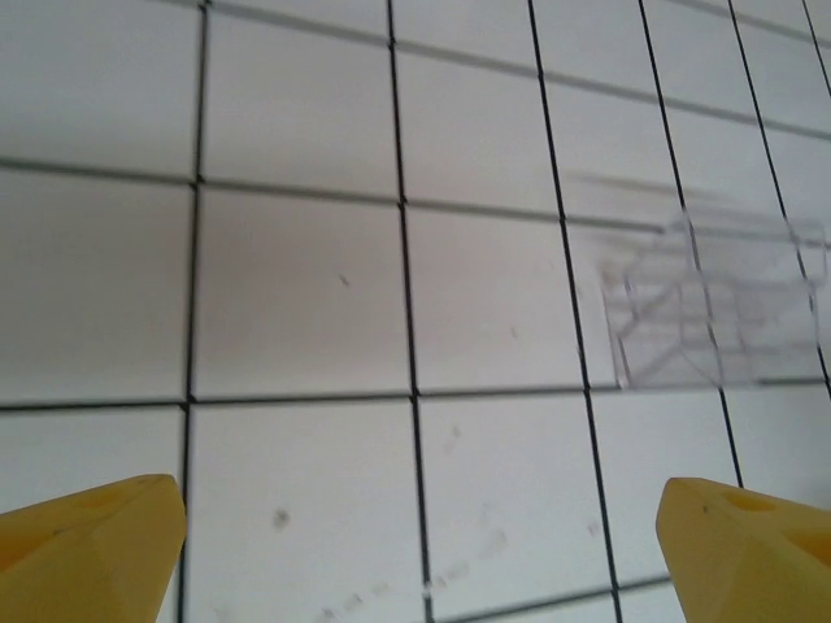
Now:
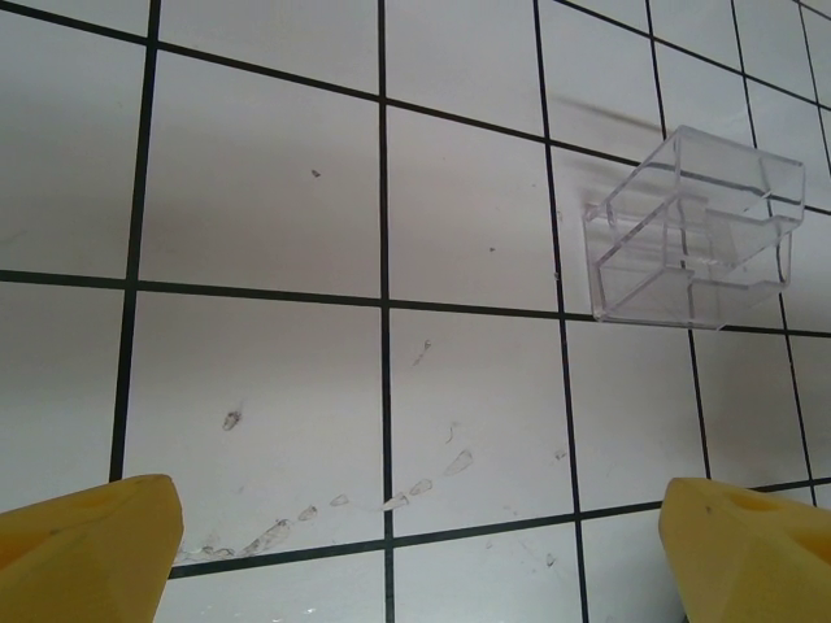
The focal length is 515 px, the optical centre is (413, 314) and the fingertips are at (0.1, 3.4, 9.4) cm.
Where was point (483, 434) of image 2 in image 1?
[515, 514]
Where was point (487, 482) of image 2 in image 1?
[521, 561]
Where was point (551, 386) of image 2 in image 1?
[579, 459]
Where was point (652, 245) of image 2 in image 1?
[675, 312]
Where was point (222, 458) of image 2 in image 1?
[274, 557]
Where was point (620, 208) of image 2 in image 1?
[638, 278]
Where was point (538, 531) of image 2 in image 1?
[576, 610]
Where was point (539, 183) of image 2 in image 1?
[557, 262]
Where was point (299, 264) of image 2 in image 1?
[334, 368]
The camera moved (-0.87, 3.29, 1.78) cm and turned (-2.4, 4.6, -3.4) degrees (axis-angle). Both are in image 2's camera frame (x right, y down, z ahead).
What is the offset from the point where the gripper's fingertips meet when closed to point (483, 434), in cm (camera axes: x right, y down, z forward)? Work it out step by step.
In image 1: (515, 514)
Lens distortion: small
Corrected for the turn = (515, 514) rotated by (2.4, -4.6, 3.4) degrees = (460, 492)
Parallax in y = 492 - 434 = 58 px
Pixels from centre = 492 - 314 = 178 px
Depth = (focal length · move down - pixels from centre · move ahead) / parallax = (515 · 3.29 - 178 · 1.78) / 58 = (1694.35 - 316.84) / 58 = 1377.51 / 58 = 23.8 cm
Right of the camera = (x - centre x) · depth / focal length = (483 - 413) · 23.8 / 515 = 3.2 cm
Down from the camera = (y - centre y) · depth / focal length = (434 - 314) · 23.8 / 515 = 5.5 cm
Offset = (right, down, depth) - fingertips = (3.2, 5.5, 23.8) - (0.1, 3.4, 9.4) = (3.1, 2.1, 14.4) cm
Between the fingers? no
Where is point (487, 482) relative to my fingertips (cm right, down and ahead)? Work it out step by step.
In image 1: (521, 561)
Lens distortion: small
Corrected for the turn = (521, 561) rotated by (2.4, -4.6, 3.4) degrees = (463, 537)
Parallax in y = 537 - 482 = 55 px
Pixels from centre = 537 - 314 = 223 px
Depth = (focal length · move down - pixels from centre · move ahead) / parallax = (515 · 3.29 - 223 · 1.78) / 55 = (1694.35 - 396.94) / 55 = 1297.41 / 55 = 23.6 cm
Right of the camera = (x - centre x) · depth / focal length = (487 - 413) · 23.6 / 515 = 3.4 cm
Down from the camera = (y - centre y) · depth / focal length = (482 - 314) · 23.6 / 515 = 7.7 cm
Offset = (right, down, depth) - fingertips = (3.4, 7.7, 23.6) - (0.1, 3.4, 9.4) = (3.3, 4.3, 14.2) cm
Between the fingers? no
